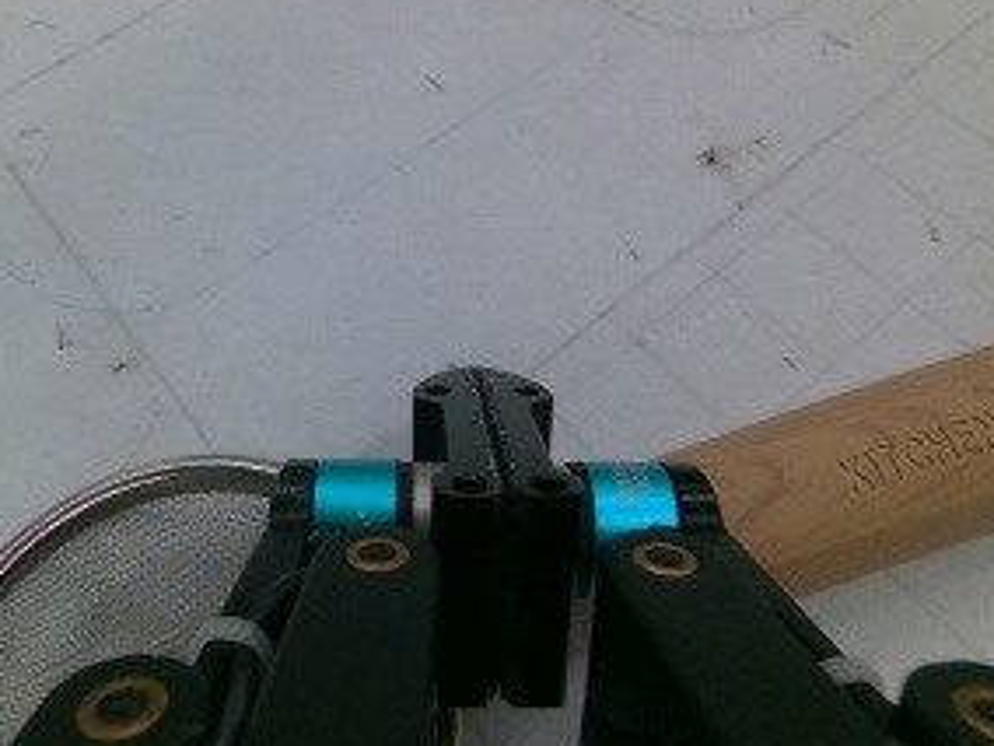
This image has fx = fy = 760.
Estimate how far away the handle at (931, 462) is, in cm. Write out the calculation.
Physical size ≈ 2.3 cm
Edge pixels: (903, 377), (957, 540)
Size in the image = √((957 − 903)² + (540 − 377)²) = 172 px
Depth = focal length × physical size / size in the image = 760 × 2.3 / 172 = 10.2 cm
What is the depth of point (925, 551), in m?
0.101
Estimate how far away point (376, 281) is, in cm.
13.6
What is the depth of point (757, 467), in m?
0.099
